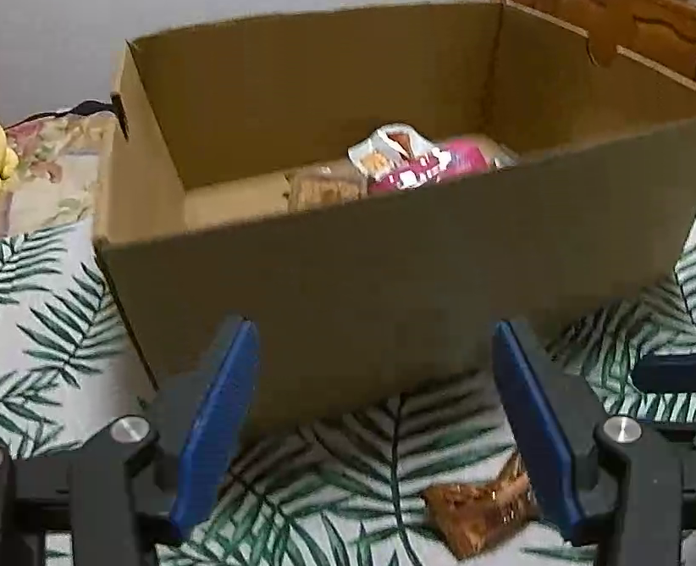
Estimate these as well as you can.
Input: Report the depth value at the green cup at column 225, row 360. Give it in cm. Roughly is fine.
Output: I'd need a view that shows the green cup, and this one doesn't.
Input: Work out whether point column 511, row 344 or point column 63, row 287 is the more distant one.
Output: Point column 63, row 287.
Input: Give a pixel on a brown cardboard box, and its distance along the optical axis in cm.
Output: column 416, row 258, 18 cm
